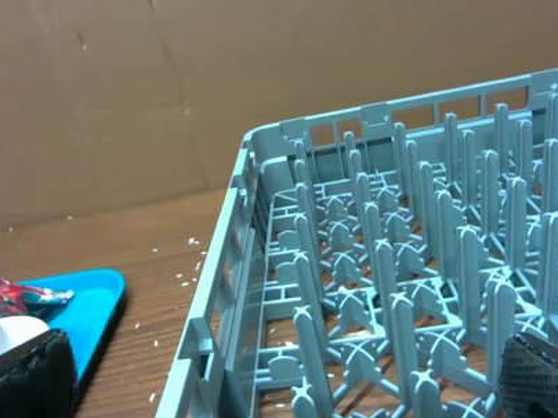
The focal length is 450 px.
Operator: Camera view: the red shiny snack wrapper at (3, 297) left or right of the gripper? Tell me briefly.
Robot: Should be left.
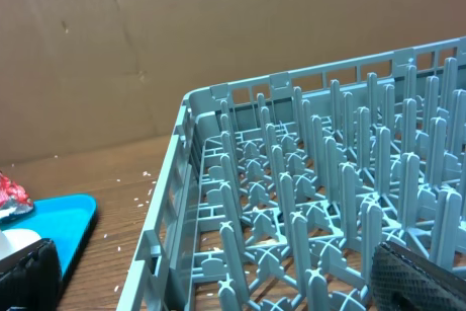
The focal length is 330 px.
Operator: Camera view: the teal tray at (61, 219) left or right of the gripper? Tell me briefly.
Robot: Should be left.
